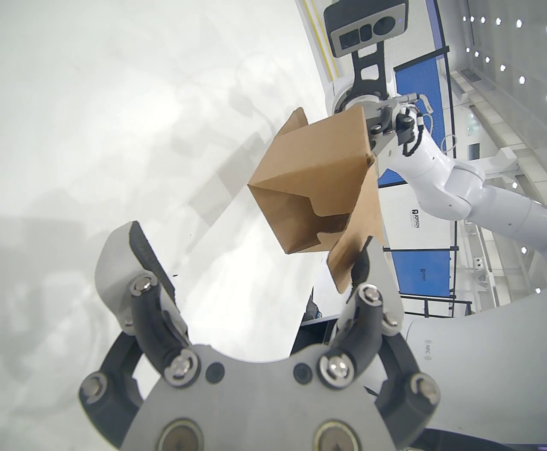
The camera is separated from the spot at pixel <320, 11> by 86 inches.
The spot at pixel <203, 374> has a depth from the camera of 2 inches.
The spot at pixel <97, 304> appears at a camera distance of 6 inches.
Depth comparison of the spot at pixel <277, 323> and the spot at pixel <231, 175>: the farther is the spot at pixel <277, 323>.
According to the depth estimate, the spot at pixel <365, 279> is 4 inches from the camera.
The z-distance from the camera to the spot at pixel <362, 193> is 4 inches.
